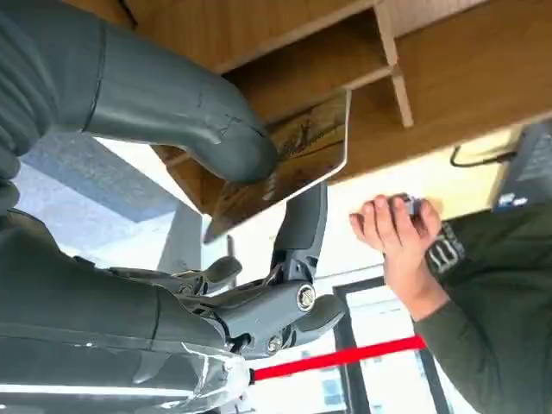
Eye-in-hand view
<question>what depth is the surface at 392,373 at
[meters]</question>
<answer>3.144 meters</answer>
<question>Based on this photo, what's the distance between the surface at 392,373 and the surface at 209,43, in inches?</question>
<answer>137.4 inches</answer>
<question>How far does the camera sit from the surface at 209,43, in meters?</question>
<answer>0.151 meters</answer>
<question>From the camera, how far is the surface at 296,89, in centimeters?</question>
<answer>15.7 centimeters</answer>
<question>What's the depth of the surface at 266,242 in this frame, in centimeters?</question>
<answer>56.9 centimeters</answer>
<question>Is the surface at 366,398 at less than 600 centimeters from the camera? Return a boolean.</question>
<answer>True</answer>
